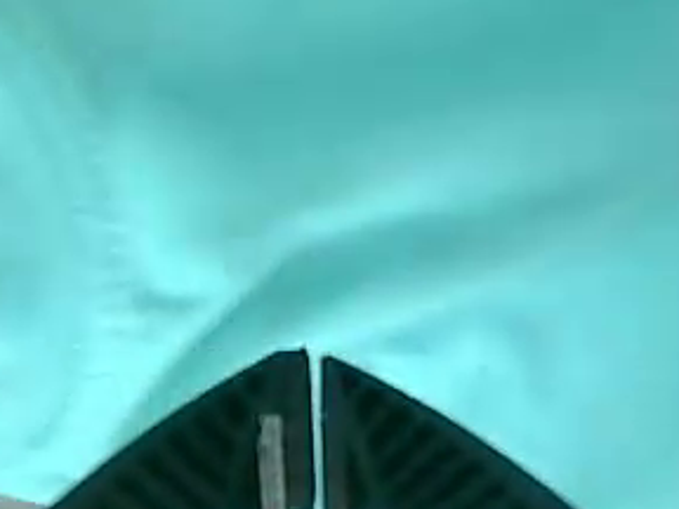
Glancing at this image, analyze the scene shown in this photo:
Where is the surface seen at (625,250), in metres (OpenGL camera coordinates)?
(0.046, 0.001, -0.168)

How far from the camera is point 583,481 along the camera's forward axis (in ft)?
0.627

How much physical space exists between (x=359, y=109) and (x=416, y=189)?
0.047ft

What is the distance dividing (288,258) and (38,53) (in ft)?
0.145

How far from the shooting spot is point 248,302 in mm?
156

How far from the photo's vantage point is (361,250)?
15.5cm

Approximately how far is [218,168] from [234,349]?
3.0cm

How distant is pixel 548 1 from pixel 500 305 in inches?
1.85

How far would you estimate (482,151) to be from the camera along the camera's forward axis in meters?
0.156

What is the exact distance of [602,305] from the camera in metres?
0.171

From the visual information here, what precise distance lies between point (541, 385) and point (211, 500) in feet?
0.274

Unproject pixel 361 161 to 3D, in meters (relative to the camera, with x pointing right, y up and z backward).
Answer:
(0.003, 0.013, -0.151)

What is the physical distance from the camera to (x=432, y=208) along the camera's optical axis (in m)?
0.154

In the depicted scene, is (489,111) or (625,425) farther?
(625,425)

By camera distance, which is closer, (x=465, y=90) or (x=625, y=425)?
(x=465, y=90)

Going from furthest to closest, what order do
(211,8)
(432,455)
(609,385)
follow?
(609,385), (211,8), (432,455)

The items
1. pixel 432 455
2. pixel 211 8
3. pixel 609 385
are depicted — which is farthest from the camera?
pixel 609 385

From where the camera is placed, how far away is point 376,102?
15.1cm

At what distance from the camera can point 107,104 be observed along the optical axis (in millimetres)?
142

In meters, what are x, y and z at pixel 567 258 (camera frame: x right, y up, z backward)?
(0.035, -0.001, -0.163)

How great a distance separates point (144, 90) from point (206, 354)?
0.134 feet

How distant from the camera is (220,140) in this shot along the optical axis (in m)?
0.145

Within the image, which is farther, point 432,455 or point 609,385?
point 609,385
